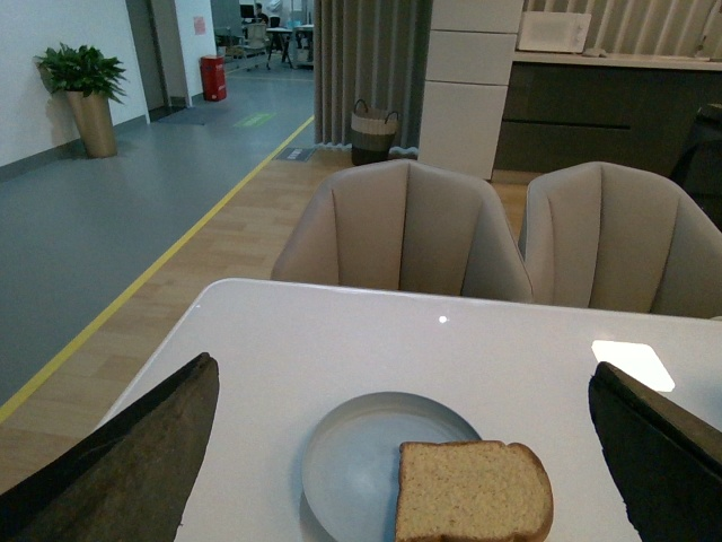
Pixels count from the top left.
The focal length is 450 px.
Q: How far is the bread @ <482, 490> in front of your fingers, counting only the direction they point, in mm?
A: 186 mm.
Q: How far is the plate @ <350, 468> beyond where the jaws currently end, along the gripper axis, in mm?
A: 234 mm.
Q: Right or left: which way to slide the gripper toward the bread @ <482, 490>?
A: Right.
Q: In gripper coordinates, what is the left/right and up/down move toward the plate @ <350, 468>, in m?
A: Left: 0.019 m; down: 0.344 m.
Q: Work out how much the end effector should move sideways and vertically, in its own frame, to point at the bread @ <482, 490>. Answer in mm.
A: Right: 105 mm; down: 313 mm.
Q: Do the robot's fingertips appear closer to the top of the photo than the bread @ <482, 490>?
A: Yes.
